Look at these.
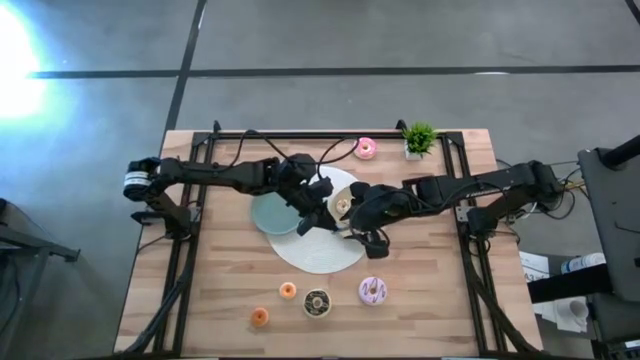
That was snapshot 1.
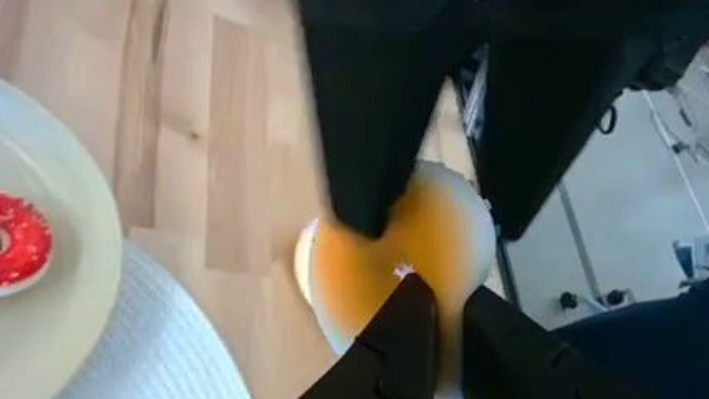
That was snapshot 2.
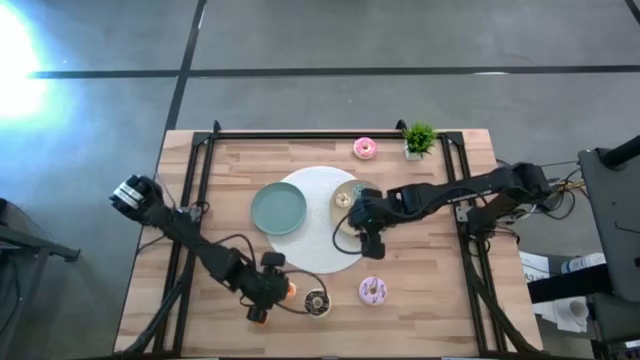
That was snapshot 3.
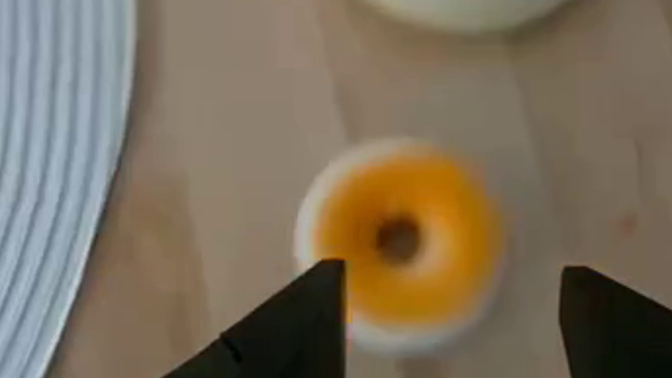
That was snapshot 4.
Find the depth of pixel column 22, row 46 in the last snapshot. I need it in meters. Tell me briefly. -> About 0.177 m.
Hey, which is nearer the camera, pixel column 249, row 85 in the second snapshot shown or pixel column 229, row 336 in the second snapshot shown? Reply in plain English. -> Pixel column 229, row 336 in the second snapshot shown, I think.
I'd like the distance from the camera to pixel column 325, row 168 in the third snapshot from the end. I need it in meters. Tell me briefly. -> About 0.095 m from the camera.
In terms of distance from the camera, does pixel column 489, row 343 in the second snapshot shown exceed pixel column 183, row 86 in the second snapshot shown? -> No
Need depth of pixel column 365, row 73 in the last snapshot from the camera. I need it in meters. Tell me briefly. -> About 0.168 m.
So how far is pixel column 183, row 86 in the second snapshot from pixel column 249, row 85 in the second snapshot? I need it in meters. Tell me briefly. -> Close to 0.055 m.
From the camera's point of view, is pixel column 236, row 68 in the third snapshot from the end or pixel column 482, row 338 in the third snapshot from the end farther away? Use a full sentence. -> Pixel column 236, row 68 in the third snapshot from the end is further.
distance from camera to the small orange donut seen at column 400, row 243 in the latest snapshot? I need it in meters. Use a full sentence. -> The camera is 0.149 m from the small orange donut seen at column 400, row 243 in the latest snapshot.
